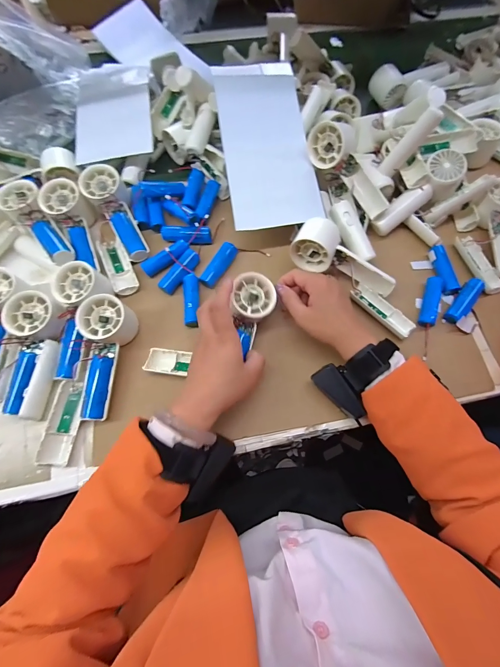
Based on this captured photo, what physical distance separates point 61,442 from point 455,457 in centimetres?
43.5

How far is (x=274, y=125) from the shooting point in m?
0.474

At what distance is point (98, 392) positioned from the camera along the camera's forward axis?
388 millimetres

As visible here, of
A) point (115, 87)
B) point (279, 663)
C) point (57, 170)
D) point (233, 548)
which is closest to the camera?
point (279, 663)

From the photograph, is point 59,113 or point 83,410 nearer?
point 83,410

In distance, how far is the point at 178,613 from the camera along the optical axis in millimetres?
234

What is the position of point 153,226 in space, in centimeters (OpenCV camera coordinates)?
(-14.2, -16.4, 48.2)

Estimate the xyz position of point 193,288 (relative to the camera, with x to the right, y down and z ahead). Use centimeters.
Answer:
(-7.5, -6.4, 43.8)

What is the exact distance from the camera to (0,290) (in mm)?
435

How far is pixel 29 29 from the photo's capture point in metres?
0.598

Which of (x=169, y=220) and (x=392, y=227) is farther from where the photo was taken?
(x=169, y=220)

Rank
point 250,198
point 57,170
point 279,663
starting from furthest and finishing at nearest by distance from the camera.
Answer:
point 57,170 → point 250,198 → point 279,663

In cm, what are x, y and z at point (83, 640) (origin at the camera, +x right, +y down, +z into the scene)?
(-11.9, 22.3, 24.3)

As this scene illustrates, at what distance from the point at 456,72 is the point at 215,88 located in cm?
46.8

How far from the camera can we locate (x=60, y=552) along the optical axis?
0.268m

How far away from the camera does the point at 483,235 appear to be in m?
0.444

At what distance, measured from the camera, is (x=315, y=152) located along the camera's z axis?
17.38 inches

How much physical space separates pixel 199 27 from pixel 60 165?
0.509 m

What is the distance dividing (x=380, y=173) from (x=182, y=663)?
0.559 m

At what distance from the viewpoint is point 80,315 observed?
39.9 cm

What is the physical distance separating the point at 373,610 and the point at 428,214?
49.1 centimetres

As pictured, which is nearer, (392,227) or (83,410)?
(83,410)
